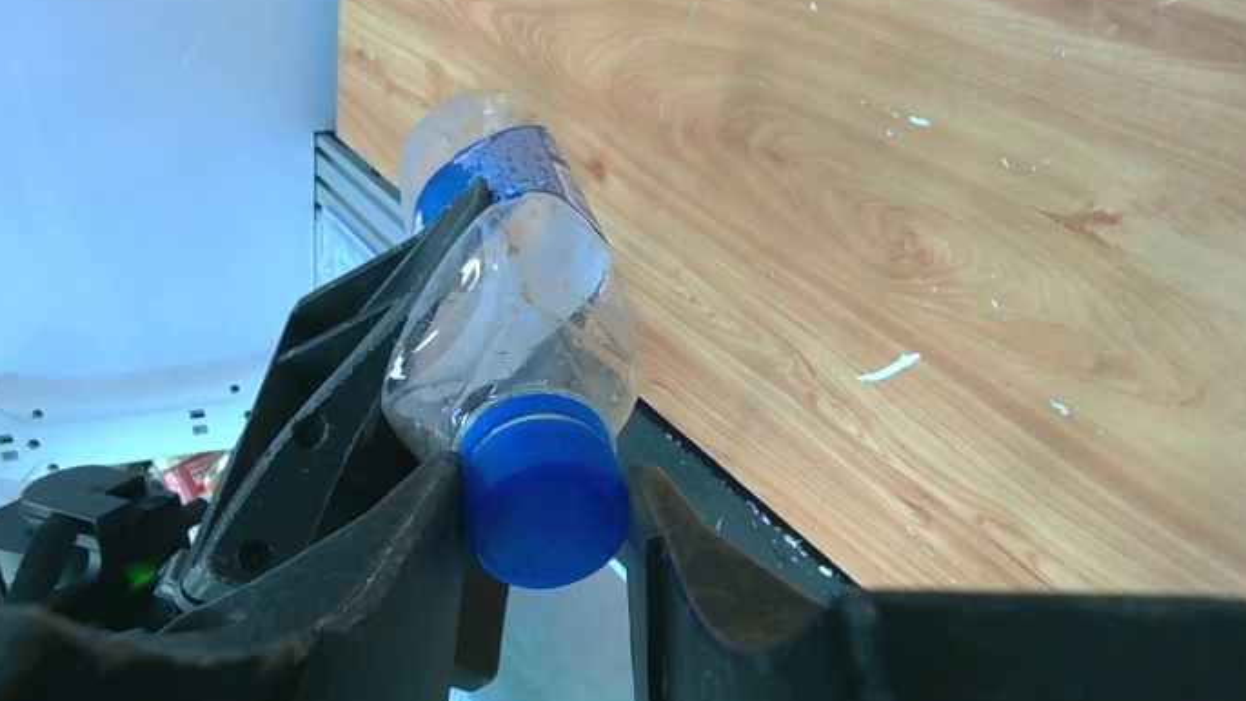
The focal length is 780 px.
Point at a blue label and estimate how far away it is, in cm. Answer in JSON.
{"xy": [513, 160], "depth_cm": 23.6}
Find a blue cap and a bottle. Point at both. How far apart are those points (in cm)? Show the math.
Blue cap: pixel (543, 487), depth ≈ 13.3 cm
Bottle: pixel (513, 371), depth ≈ 16.9 cm
Gap across the image ≈ 2.2 cm
Depth gap = 16.9 - 13.3 = 3.6 cm
Distance = √(gap across the image² + depth gap²) = √(2.2² + 3.6²) = 4.2 cm
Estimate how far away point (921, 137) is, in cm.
31.3
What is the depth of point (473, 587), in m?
0.210
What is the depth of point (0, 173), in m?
0.594
